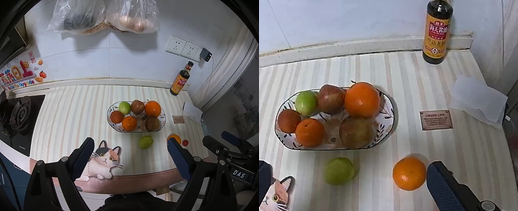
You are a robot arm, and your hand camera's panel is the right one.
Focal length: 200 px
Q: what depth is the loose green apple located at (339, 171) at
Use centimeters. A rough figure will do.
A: 35
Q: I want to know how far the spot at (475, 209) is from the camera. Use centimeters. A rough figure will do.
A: 7
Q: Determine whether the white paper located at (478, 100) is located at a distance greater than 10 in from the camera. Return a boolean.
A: true
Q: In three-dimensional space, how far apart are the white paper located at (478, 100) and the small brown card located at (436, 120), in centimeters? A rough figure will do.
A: 12
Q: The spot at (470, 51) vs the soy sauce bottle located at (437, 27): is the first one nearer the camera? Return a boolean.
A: false
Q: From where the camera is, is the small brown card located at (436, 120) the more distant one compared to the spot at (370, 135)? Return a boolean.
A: true
